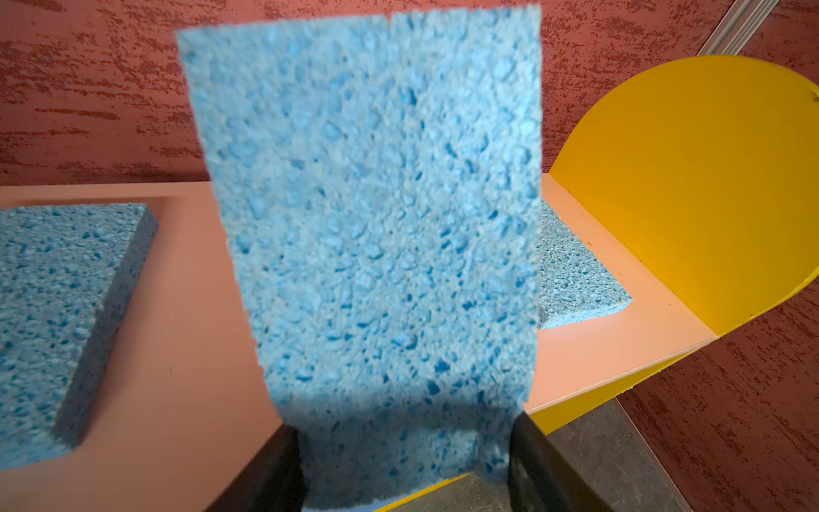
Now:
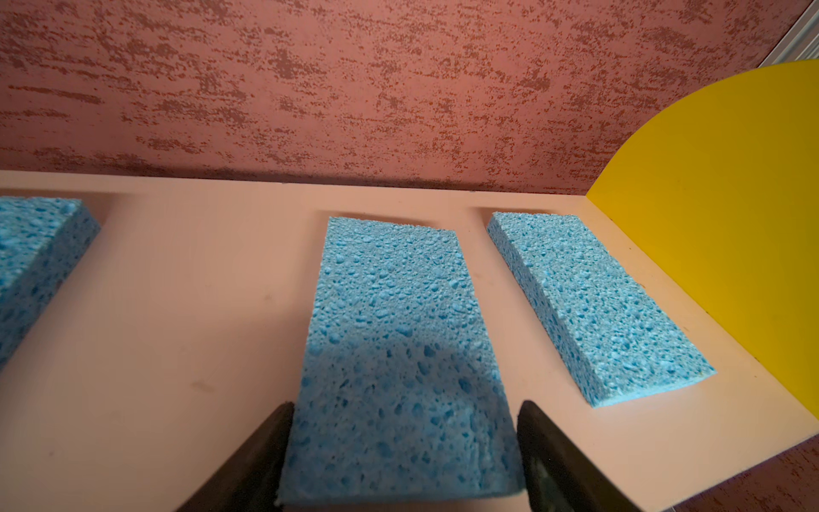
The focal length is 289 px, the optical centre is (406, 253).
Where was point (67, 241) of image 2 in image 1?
[142, 234]
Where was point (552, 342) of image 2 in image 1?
hidden
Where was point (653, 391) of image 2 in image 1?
[584, 315]
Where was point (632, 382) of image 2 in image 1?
[567, 308]
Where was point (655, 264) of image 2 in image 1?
[603, 226]
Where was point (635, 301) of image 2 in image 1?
[577, 253]
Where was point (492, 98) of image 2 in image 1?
hidden
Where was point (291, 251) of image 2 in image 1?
hidden
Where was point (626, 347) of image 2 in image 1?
[565, 286]
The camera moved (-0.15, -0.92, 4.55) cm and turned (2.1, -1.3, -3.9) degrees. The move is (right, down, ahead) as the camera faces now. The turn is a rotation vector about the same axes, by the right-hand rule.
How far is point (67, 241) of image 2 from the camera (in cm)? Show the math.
Same point in image 1: (142, 234)
Lens distortion: small
With the camera's turn undone = (142, 234) rotated by (-2.1, 1.3, 3.9) degrees = (156, 228)
Disparity in x = 156 - 67 = 89 px
Pixels from centre = 156 - 406 = -250 px
Depth = (focal length * move right - pixels from centre * move ahead) / disparity = (289 * (-0.15) - (-250) * 4.55) / 89 = (-43.35 - (-1137.5)) / 89 = 1094.15 / 89 = 12.3 cm
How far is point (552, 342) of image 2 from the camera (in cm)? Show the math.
Same point in image 1: hidden, so can't triangulate
Estimated depth ≈ 15.6 cm
